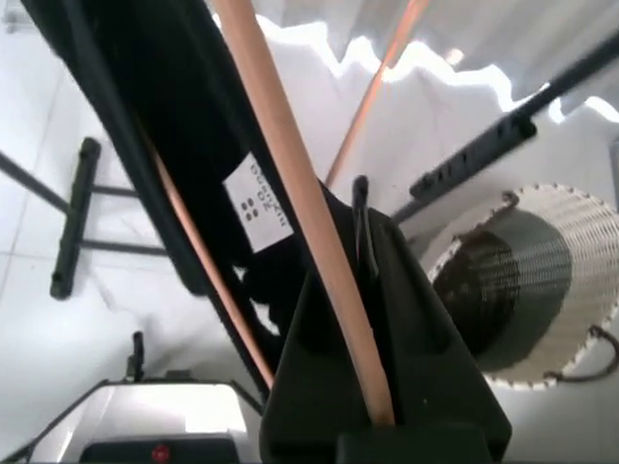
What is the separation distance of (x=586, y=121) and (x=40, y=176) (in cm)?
165.4

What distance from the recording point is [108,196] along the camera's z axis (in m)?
1.081

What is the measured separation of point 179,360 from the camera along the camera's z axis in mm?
1031

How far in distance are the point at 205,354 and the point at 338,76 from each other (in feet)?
2.824

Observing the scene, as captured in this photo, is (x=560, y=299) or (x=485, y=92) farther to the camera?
(x=485, y=92)

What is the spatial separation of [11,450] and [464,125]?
1.444m

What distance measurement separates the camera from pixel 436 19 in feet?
3.794

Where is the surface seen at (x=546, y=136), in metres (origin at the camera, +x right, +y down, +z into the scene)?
(0.775, -0.315, 1.364)

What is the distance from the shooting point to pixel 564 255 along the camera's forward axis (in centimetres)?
94.7

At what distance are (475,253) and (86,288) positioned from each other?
1000mm

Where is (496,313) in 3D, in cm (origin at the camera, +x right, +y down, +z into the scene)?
(48.4, 21.1, 108.6)

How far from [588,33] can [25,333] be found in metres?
1.607

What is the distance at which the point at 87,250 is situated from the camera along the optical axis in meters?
1.044

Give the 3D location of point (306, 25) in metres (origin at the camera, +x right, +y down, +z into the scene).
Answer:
(-0.007, -0.594, 1.220)

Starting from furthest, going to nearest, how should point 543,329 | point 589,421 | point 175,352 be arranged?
point 589,421 > point 175,352 > point 543,329

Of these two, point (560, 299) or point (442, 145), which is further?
point (442, 145)

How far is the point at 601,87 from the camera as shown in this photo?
1.317 metres

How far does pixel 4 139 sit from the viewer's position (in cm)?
105.6

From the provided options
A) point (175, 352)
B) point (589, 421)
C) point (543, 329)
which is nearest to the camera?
point (543, 329)

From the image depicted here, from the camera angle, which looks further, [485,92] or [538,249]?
[485,92]

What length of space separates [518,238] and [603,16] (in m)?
0.620

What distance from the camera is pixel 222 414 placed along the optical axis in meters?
0.809

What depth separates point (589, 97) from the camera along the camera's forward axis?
4.488ft
